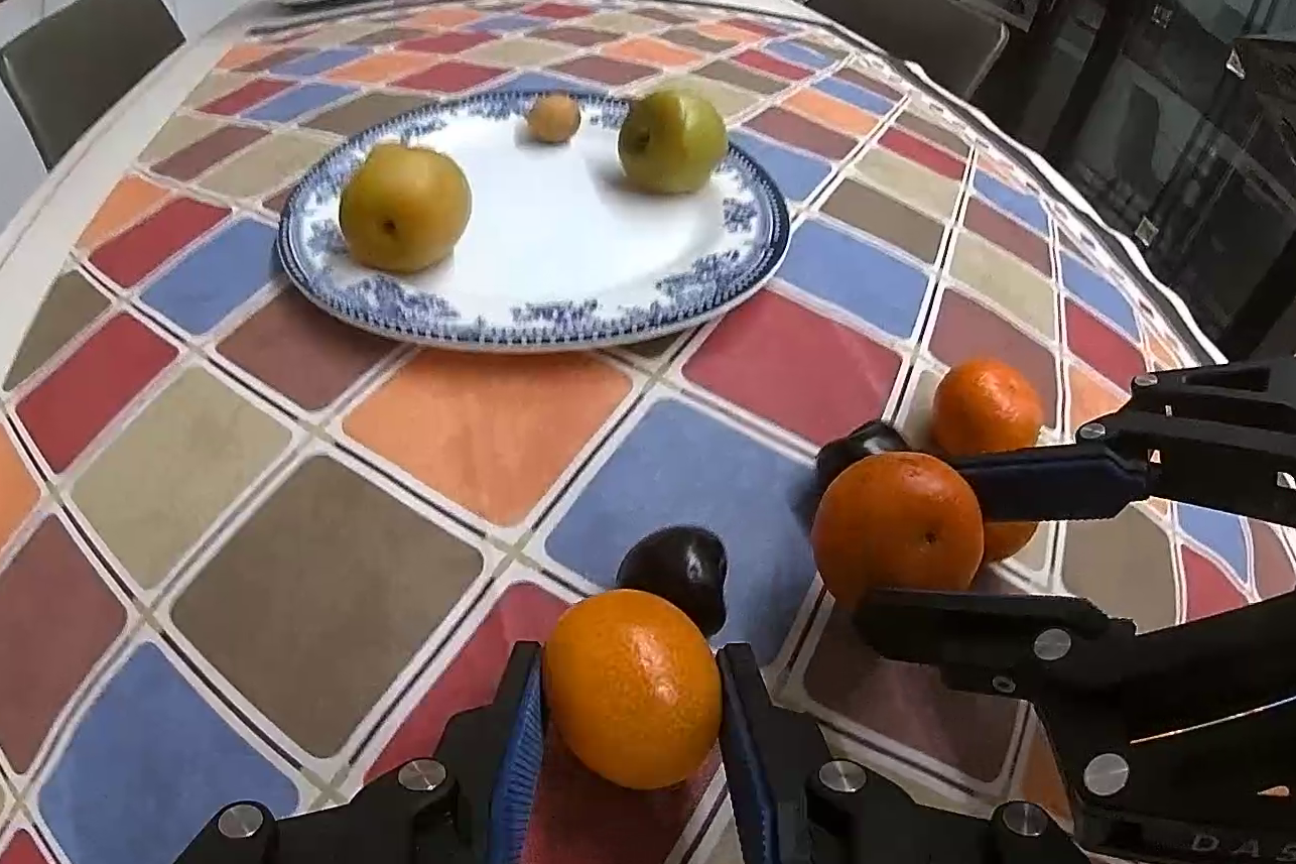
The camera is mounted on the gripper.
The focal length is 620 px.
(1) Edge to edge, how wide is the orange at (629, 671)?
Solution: 1.2 inches
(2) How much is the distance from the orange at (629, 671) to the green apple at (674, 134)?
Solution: 8.9 inches
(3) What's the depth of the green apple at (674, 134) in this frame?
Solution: 9.1 inches
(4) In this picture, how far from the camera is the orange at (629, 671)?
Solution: 4.1 inches
